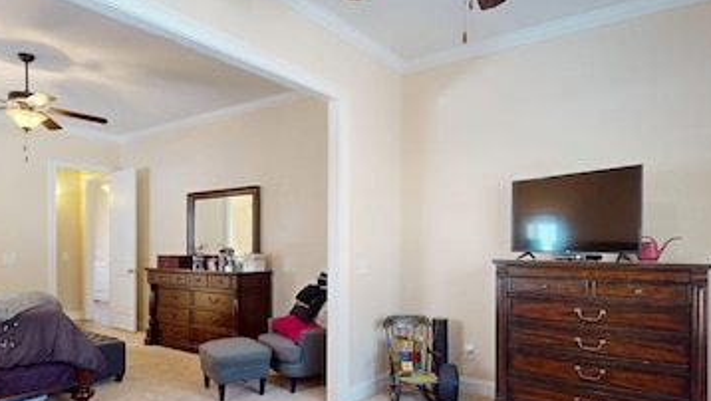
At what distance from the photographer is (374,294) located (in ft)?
12.7

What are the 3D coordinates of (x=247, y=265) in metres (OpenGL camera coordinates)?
(-1.17, -0.72, -5.10)

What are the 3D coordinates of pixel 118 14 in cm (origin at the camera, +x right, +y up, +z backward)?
(-110, 85, -230)

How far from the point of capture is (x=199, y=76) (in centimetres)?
453

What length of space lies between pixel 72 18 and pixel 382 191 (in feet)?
8.39

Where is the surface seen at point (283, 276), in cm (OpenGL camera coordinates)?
(-79, -85, -510)

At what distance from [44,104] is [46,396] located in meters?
2.38

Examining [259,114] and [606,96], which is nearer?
[606,96]

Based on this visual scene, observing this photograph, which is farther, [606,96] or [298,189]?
[298,189]

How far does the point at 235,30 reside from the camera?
2.82 meters

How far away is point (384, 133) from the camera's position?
4.13 m

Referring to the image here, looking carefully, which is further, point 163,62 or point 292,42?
point 163,62

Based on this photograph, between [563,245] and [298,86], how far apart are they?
2.08 metres

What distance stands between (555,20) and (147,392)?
4265 mm

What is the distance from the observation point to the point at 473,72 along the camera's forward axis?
400 cm

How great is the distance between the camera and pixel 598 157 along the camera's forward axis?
340cm

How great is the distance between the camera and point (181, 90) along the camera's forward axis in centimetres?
493

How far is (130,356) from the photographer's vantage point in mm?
4966

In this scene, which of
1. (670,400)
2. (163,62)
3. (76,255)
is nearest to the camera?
(670,400)

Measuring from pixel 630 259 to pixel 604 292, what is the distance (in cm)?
43

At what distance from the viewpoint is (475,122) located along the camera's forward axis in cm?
395

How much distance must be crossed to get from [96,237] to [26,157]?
5.36ft

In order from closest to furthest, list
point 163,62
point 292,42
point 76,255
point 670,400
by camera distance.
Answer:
point 670,400, point 292,42, point 163,62, point 76,255
